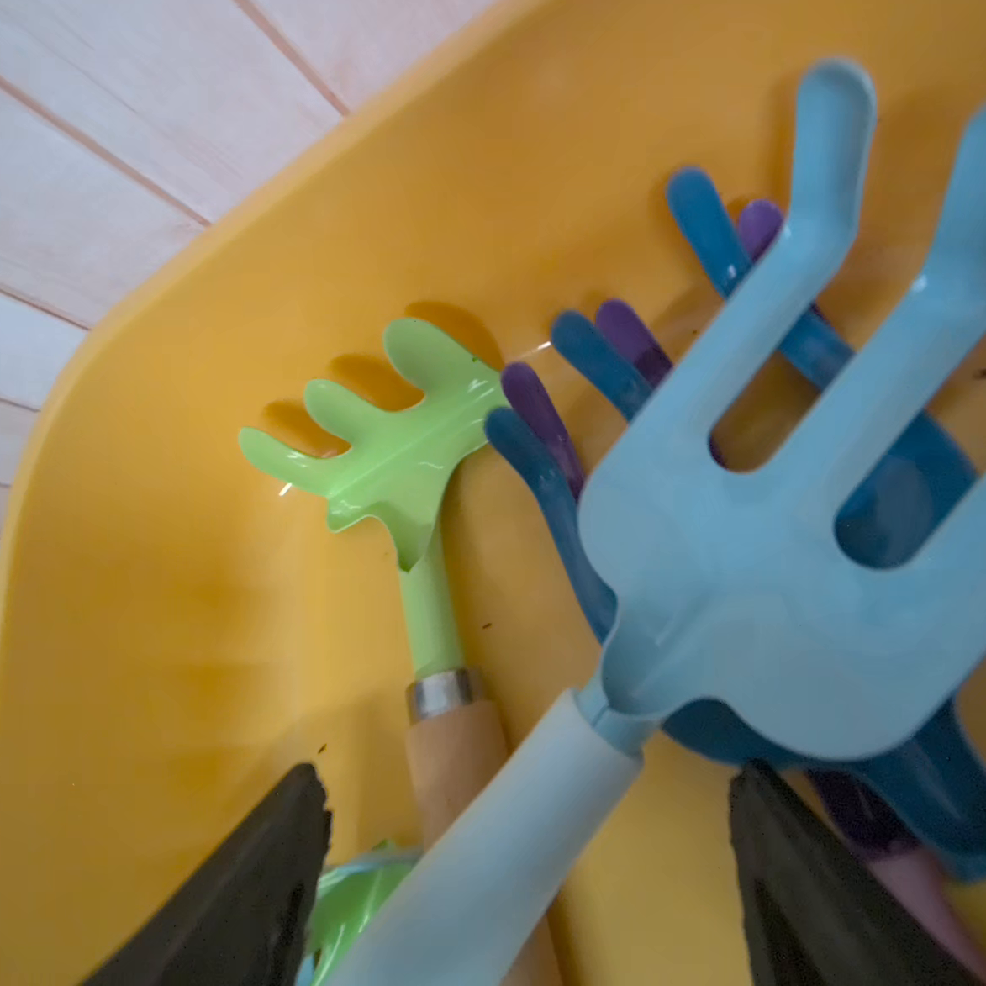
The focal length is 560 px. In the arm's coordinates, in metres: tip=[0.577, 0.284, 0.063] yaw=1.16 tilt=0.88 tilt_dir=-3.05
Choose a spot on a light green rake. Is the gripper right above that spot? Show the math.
Light green rake: pixel (396, 466)
Spot straight below the gripper: (536, 796)
Offset right in the image ≈ -0.059 m
Offset up in the image ≈ 0.069 m
Image right, in the arm's axes = (cos(yaw), sin(yaw)) = (cos(1.16), sin(1.16)) = (0.399, 0.917)
Image up, in the arm's axes = (-sin(yaw), cos(yaw)) = (-0.917, 0.399)
Move = offset right × image right + offset up × image up = -0.059 × (0.399, 0.917) + 0.069 × (-0.917, 0.399) = (-0.087, -0.027) m
New position = tip + move = (0.577, 0.284) + (-0.087, -0.027) = (0.490, 0.257) m
Distance to move = √((-0.087)² + (-0.027)²) = 0.091 m
Lined up (within 0.02 m)? 0.091 ≥ 0.02, so no
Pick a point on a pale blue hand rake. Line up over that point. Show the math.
Pale blue hand rake: pixel (764, 606)
Spot straight below the gripper: (536, 796)
Offset right in the image ≈ 0.037 m
Offset up in the image ≈ 0.029 m
Image right, in the arm's axes = (cos(yaw), sin(yaw)) = (cos(1.16), sin(1.16)) = (0.399, 0.917)
Image up, in the arm's axes = (-sin(yaw), cos(yaw)) = (-0.917, 0.399)
Move = offset right × image right + offset up × image up = 0.037 × (0.399, 0.917) + 0.029 × (-0.917, 0.399) = (-0.012, 0.045) m
New position = tip + move = (0.577, 0.284) + (-0.012, 0.045) = (0.565, 0.329) m
Distance to move = √((-0.012)² + 0.045²) = 0.047 m
Lined up already (within 0.02 m)? 0.047 ≥ 0.02, so no
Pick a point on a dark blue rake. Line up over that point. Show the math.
Dark blue rake: pixel (703, 222)
Spot straight below the gripper: (536, 796)
Offset right in the image ≈ 0.033 m
Offset up in the image ≈ 0.102 m
Image right, in the arm's axes = (cos(yaw), sin(yaw)) = (cos(1.16), sin(1.16)) = (0.399, 0.917)
Image up, in the arm's axes = (-sin(yaw), cos(yaw)) = (-0.917, 0.399)
Move = offset right × image right + offset up × image up = 0.033 × (0.399, 0.917) + 0.102 × (-0.917, 0.399) = (-0.080, 0.071) m
New position = tip + move = (0.577, 0.284) + (-0.080, 0.071) = (0.497, 0.355) m
Distance to move = √((-0.080)² + 0.071²) = 0.107 m
Lined up already (within 0.02 m)? 0.107 ≥ 0.02, so no
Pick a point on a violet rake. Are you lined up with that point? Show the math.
Violet rake: pixel (545, 415)
Spot straight below the gripper: (536, 796)
Offset right in the image ≈ -0.008 m
Offset up in the image ≈ 0.072 m
Image right, in the arm's axes = (cos(yaw), sin(yaw)) = (cos(1.16), sin(1.16)) = (0.399, 0.917)
Image up, in the arm's axes = (-sin(yaw), cos(yaw)) = (-0.917, 0.399)
Move = offset right × image right + offset up × image up = -0.008 × (0.399, 0.917) + 0.072 × (-0.917, 0.399) = (-0.069, 0.021) m
New position = tip + move = (0.577, 0.284) + (-0.069, 0.021) = (0.508, 0.305) m
Distance to move = √((-0.069)² + 0.021²) = 0.072 m
Lined up (within 0.02 m)? 0.072 ≥ 0.02, so no
